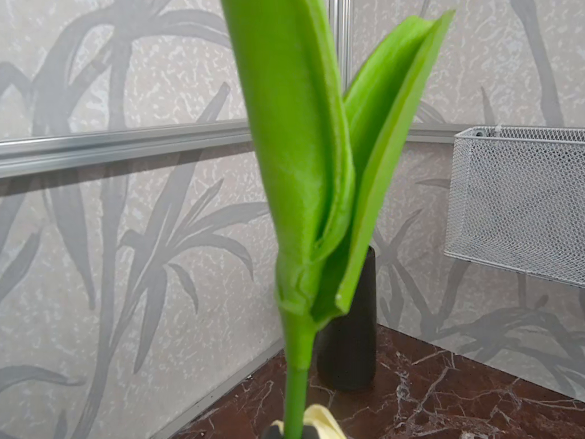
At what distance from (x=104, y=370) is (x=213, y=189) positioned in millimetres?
273

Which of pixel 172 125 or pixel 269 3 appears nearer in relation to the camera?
pixel 269 3

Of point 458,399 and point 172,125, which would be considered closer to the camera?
point 172,125

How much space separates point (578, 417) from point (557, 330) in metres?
0.131

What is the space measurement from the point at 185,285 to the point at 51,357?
0.187 metres

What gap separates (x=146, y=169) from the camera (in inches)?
19.64

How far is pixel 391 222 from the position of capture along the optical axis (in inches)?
30.90

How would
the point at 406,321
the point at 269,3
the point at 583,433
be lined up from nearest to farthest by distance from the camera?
the point at 269,3
the point at 583,433
the point at 406,321

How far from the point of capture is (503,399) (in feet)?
1.931

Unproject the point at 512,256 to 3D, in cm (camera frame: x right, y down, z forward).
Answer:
(32.5, 5.2, 56.5)

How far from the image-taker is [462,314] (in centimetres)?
73.4

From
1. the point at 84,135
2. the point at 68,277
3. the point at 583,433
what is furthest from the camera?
the point at 583,433

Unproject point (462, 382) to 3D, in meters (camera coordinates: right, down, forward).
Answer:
(0.278, 0.251, 0.623)

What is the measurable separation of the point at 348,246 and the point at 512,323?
0.732 metres

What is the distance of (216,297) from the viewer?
2.064 ft

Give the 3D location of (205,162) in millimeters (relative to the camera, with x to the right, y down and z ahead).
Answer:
(-128, -78, 570)

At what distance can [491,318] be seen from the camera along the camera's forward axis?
2.299ft

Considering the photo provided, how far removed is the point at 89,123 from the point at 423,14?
0.553m

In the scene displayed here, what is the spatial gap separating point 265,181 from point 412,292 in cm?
77.1

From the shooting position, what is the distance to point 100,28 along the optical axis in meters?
0.429

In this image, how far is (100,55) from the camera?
1.423 feet

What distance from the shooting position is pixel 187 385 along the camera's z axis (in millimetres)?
604

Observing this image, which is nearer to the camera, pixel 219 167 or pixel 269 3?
pixel 269 3
